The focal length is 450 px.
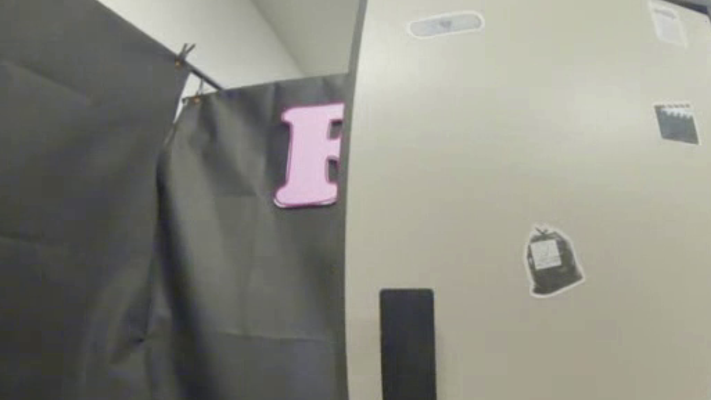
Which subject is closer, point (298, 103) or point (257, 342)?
point (257, 342)

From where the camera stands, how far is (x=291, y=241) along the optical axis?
106.2 cm

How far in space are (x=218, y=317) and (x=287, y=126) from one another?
608mm

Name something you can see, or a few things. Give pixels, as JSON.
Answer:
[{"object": "closed cabinet door", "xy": [545, 309]}]

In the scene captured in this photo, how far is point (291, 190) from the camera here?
113.6 centimetres

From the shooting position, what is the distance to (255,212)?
1118mm

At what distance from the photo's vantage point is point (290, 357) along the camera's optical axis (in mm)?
920

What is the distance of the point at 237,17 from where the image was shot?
229.0cm

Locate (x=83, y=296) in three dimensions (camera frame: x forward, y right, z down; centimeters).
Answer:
(86.5, -64.2, 21.4)

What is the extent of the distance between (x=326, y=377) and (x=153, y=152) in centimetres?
83.2

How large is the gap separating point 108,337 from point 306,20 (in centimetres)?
233.7

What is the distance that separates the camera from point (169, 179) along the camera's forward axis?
1174 millimetres

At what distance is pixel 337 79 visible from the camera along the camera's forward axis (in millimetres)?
1289

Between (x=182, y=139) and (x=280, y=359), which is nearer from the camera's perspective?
(x=280, y=359)

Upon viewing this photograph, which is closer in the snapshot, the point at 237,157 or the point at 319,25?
the point at 237,157

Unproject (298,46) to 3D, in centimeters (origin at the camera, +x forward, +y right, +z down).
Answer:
(284.3, -42.8, -117.8)

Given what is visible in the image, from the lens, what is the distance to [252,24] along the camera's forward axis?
2429mm

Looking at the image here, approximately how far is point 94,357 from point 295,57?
8.605 ft
